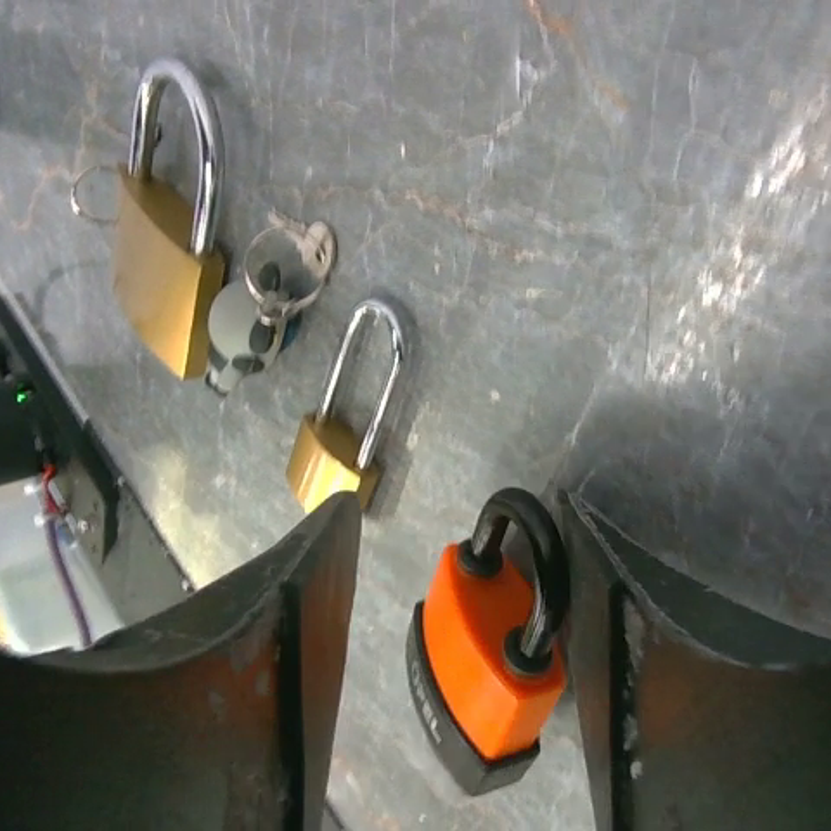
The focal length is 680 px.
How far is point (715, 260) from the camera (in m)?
0.12
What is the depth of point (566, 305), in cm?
14.0
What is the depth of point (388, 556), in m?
0.21
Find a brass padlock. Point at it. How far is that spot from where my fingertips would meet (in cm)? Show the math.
Where the fingertips would meet: at (459, 511), depth: about 14.9 cm
Brass padlock: at (168, 267), depth: about 23.0 cm
Ahead = object depth - fingertip depth = 23.0 - 14.9 = 8.1 cm
Right of the fingertips: about -10.0 cm
Down from the fingertips: about -7.2 cm
Total distance = sqrt(ahead^2 + right^2 + down^2) = sqrt(8.1^2 + (-10.0)^2 + (-7.2)^2) = 14.7 cm
